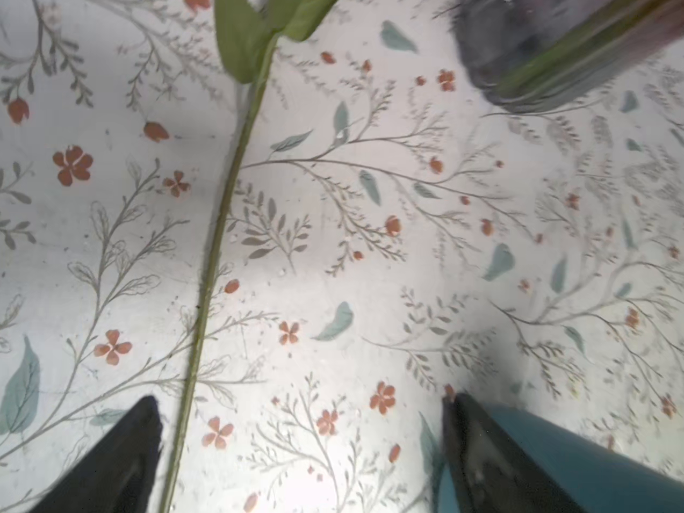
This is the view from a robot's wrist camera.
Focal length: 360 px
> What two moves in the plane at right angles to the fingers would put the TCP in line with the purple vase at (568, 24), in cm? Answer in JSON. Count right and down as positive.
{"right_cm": 14.7, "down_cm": -8.3}
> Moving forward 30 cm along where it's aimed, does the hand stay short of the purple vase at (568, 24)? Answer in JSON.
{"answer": false}
